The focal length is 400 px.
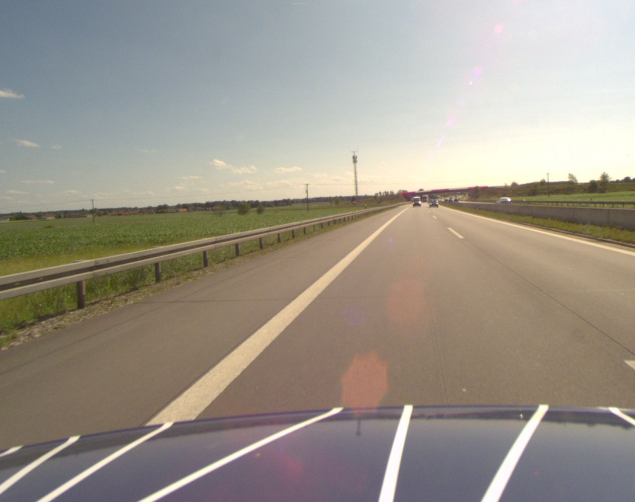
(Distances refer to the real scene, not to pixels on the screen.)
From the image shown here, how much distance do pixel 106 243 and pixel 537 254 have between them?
55.2 metres

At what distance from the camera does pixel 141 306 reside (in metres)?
8.04

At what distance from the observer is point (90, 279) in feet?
24.8

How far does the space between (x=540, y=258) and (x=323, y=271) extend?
573cm

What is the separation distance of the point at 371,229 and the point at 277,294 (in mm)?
15790

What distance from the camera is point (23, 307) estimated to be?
644 cm

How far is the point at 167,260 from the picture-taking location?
9474 millimetres

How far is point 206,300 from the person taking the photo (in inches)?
313

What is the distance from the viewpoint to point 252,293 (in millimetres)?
8236

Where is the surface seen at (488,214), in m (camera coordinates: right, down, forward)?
(15.57, -3.20, 33.97)

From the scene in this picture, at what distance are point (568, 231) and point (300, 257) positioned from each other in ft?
36.7

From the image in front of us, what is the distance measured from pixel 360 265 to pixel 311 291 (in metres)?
2.90

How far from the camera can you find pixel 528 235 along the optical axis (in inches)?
600

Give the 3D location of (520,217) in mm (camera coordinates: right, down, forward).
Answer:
(13532, -2076, 24380)

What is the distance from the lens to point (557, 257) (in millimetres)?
9702

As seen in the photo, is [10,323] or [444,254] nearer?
[444,254]

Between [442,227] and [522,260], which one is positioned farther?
[442,227]

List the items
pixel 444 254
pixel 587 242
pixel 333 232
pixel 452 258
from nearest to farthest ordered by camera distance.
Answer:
pixel 452 258
pixel 444 254
pixel 587 242
pixel 333 232

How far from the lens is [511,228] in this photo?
1920 cm

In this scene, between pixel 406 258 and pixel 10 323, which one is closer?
pixel 406 258

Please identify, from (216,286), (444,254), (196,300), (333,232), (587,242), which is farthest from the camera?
(333,232)

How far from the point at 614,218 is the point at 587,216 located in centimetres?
245

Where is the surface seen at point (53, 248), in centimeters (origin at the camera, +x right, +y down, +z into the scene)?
(-2790, -72, 5210)
